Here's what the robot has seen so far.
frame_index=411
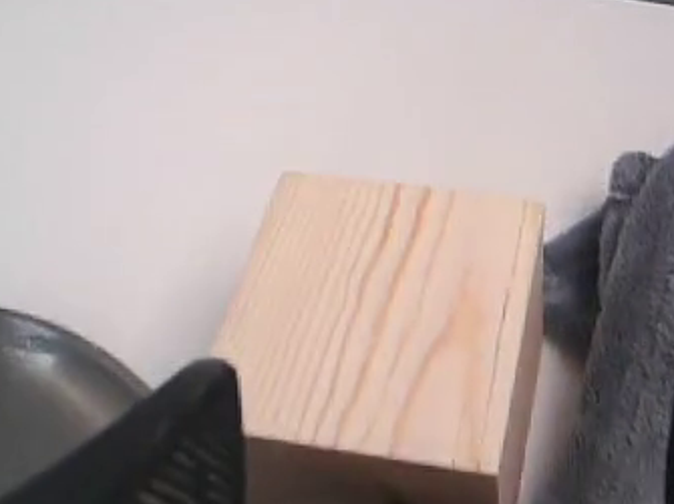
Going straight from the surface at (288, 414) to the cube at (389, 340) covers 1.2 in.
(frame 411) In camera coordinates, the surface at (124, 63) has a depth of 17.2 in.
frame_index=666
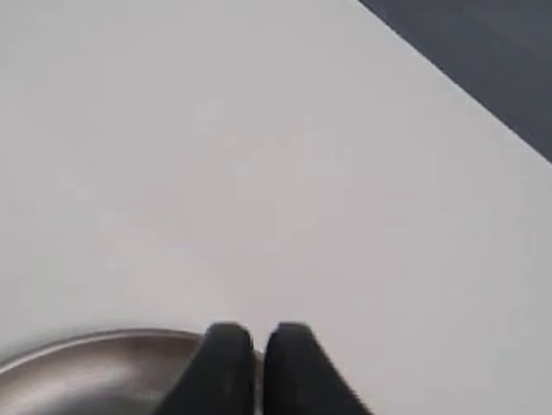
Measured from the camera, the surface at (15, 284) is 15.7 in away.
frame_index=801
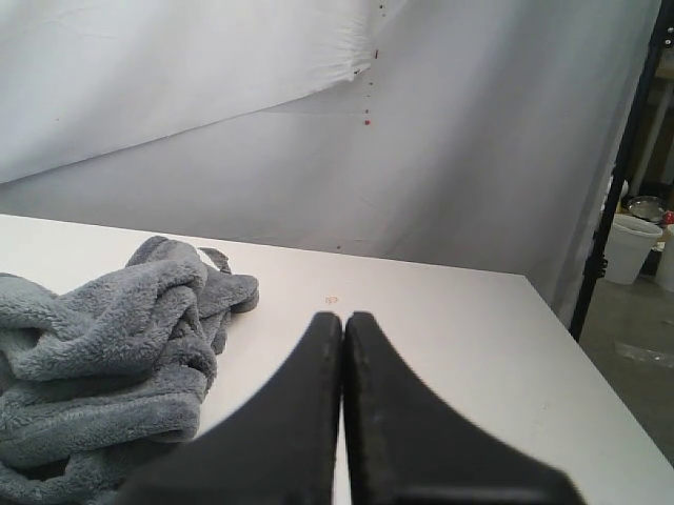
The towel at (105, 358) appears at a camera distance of 12.7 in.
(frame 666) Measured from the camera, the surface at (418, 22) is 35.6 in away.
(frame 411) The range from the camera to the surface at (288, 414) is 9.4 in.
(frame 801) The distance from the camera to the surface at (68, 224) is 26.4 in.
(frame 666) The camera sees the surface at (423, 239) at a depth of 18.5 in.
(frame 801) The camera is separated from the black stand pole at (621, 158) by 37.1 in.
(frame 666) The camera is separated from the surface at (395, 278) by 17.7 in.
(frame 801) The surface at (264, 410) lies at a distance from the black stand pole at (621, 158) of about 40.4 in.
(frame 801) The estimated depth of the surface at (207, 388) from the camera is 15.4 in.
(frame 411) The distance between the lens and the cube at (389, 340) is 9.7 in.
